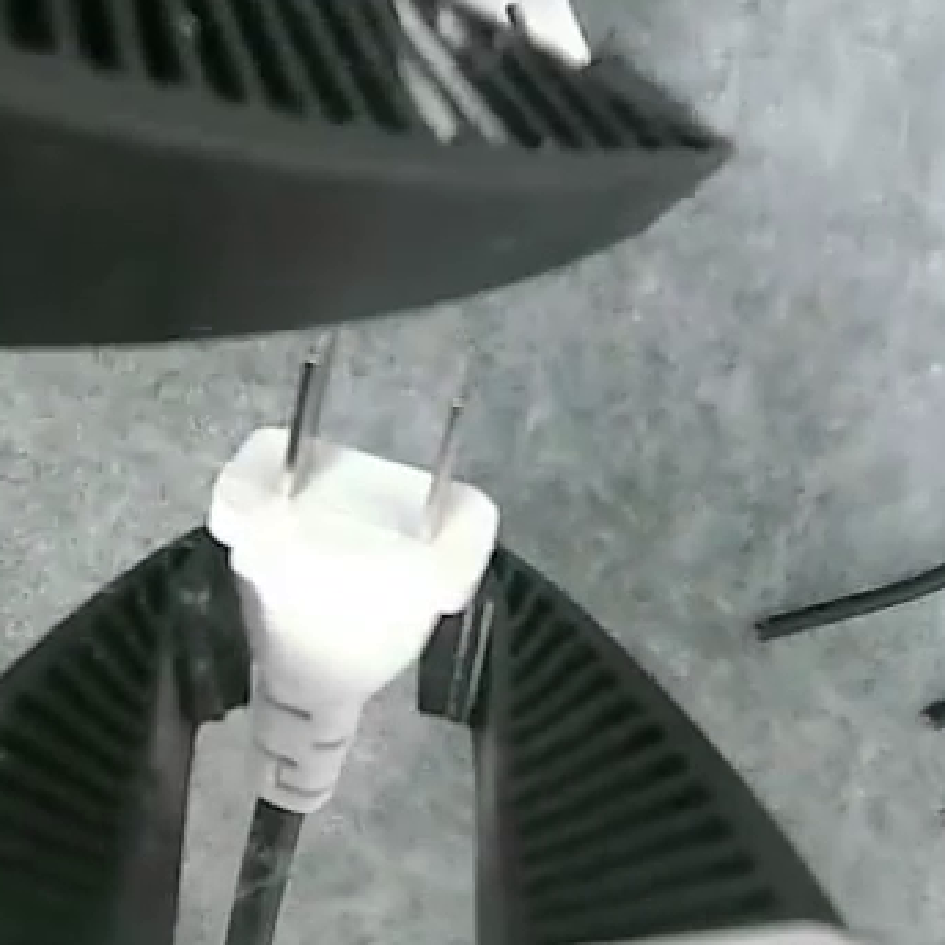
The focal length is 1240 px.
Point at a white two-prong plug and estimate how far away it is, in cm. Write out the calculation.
Location: (353, 545)
Endpoints: (212, 495), (422, 645)
Size in the image = √((422 − 212)² + (645 − 495)²) = 258 px
Actual size ≈ 2.5 cm
Distance = focal length × actual size / size in the image = 1240 × 2.5 / 258 = 12.0 cm
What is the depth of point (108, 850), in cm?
8.5
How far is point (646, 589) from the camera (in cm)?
23.0
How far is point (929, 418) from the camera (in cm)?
23.5
